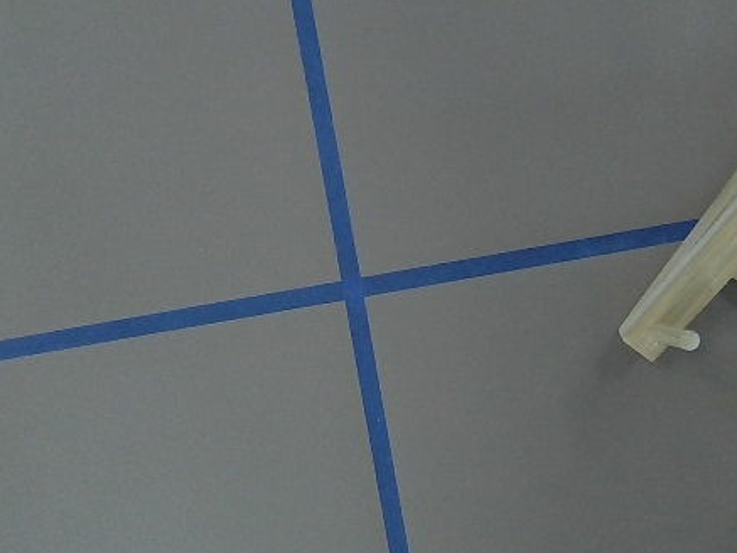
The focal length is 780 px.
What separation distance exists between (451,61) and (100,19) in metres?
0.173

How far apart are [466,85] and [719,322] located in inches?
6.84

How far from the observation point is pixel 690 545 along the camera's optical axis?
1.292 ft

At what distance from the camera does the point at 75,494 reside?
392 mm

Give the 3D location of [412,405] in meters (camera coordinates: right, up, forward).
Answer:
(0.022, -0.065, 0.392)

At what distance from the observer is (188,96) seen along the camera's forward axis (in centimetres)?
38.5

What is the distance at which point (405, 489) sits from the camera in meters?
0.393

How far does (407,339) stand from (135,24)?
0.670 ft

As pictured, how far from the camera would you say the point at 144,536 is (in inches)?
15.48

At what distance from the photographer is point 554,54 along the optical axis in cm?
38.7

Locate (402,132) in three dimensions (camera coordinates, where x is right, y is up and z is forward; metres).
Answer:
(0.017, 0.072, 0.388)

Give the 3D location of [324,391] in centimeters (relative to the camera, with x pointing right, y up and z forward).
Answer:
(-2.2, -5.8, 39.1)

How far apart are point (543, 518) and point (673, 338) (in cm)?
11.3

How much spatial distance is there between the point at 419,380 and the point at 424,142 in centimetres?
11.9

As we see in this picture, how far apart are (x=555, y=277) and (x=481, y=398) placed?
0.233 feet

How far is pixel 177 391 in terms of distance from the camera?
0.390 meters

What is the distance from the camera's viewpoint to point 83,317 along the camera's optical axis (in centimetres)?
38.9

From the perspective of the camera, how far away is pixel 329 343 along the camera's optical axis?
0.390 m
